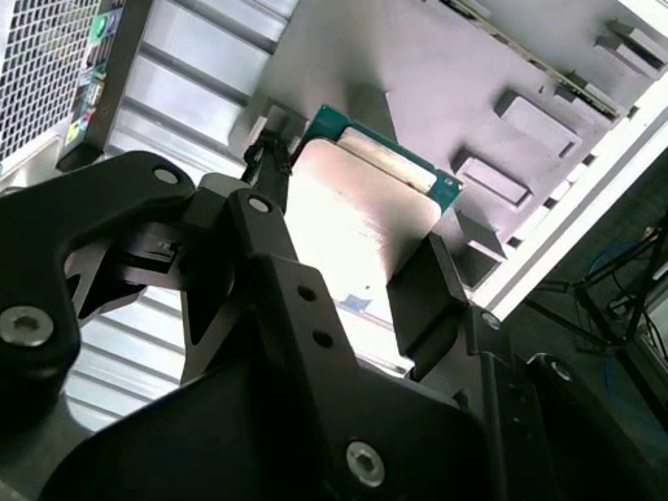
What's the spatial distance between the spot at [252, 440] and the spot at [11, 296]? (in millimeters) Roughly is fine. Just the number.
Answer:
36
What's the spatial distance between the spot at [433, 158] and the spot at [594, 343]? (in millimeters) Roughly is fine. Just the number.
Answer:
968
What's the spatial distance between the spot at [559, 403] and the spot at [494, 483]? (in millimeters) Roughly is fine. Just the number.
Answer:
42
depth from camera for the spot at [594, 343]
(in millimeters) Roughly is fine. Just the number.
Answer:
1146
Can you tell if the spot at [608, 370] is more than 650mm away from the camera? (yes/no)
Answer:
yes
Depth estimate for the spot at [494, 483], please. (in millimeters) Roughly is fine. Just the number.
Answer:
73
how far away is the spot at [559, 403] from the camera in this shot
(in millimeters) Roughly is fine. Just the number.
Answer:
108
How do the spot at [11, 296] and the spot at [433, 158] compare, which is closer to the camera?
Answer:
spot at [11, 296]
